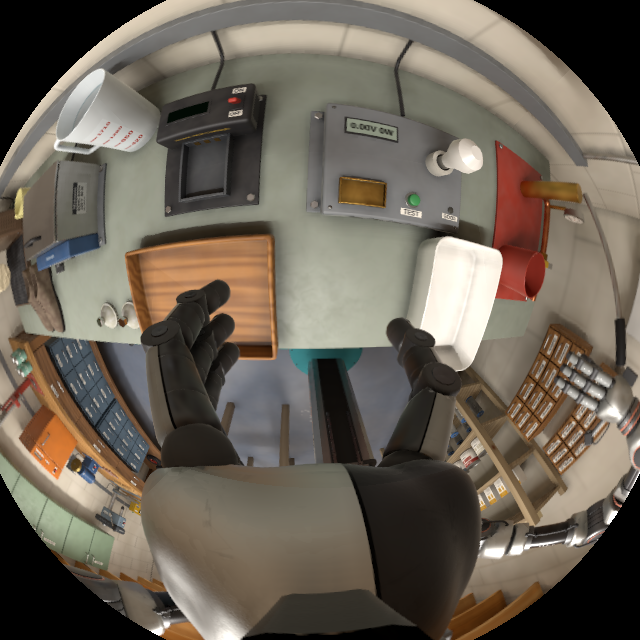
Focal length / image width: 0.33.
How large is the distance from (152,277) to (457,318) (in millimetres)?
730

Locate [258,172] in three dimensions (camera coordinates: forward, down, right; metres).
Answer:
(0.303, -0.259, -0.108)

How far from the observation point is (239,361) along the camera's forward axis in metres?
1.503

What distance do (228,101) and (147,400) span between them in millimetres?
2525

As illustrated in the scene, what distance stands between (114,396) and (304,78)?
2.505m

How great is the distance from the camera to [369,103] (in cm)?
25.6

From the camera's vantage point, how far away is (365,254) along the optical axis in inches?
15.48

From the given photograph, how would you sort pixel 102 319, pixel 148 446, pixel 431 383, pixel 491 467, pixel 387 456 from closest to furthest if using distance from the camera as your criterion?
1. pixel 387 456
2. pixel 431 383
3. pixel 102 319
4. pixel 491 467
5. pixel 148 446

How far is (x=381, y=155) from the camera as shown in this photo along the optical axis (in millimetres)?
279

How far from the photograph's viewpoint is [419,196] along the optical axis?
0.313 m

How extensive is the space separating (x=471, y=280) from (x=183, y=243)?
62.1 centimetres

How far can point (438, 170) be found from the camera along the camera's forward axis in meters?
0.269

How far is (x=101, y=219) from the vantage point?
0.893ft

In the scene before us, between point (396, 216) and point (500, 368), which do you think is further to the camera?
point (500, 368)

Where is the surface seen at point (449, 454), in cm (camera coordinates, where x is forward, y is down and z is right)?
(130.7, 112.3, 108.1)

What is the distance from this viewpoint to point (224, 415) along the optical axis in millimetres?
1528

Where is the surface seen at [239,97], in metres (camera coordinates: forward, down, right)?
(0.187, -0.350, -0.127)

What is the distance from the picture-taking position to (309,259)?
0.389m

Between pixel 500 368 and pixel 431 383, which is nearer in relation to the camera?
pixel 431 383

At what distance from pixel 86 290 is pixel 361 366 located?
1676 mm

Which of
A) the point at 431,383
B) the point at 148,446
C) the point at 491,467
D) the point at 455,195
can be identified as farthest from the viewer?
the point at 148,446

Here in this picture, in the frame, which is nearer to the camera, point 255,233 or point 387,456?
point 387,456

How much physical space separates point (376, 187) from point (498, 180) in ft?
1.225
